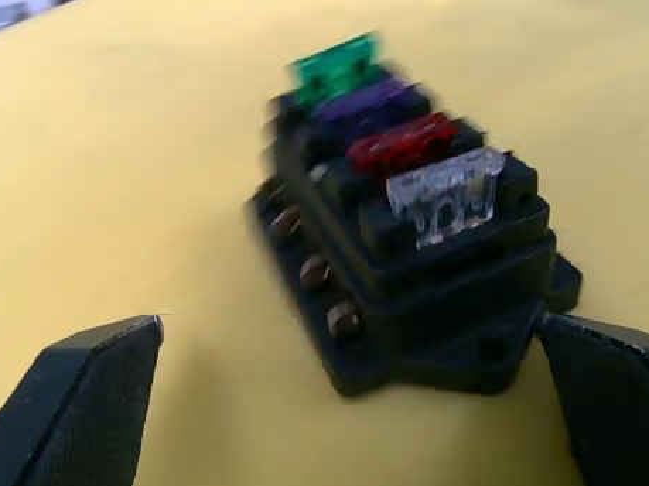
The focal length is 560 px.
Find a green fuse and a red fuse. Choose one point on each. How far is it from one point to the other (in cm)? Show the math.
Green fuse: at (338, 69), depth ≈ 12.5 cm
Red fuse: at (414, 144), depth ≈ 10.2 cm
Gap in the image plane ≈ 2.6 cm
Depth gap = 12.5 - 10.2 = 2.3 cm
Distance = √(gap in the image plane² + depth gap²) = √(2.6² + 2.3²) = 3.5 cm
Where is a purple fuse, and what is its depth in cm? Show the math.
Position in the image: (382, 105)
Edge pixels: (322, 130), (416, 90)
Span in the image = √((416 - 322)² + (130 - 90)²) = 102 px
Actual span ≈ 2.1 cm
Depth = focal length · actual span / span in the image = 560 · 2.1 / 102 = 11.5 cm
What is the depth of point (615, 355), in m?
0.08
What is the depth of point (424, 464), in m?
0.09
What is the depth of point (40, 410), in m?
0.06
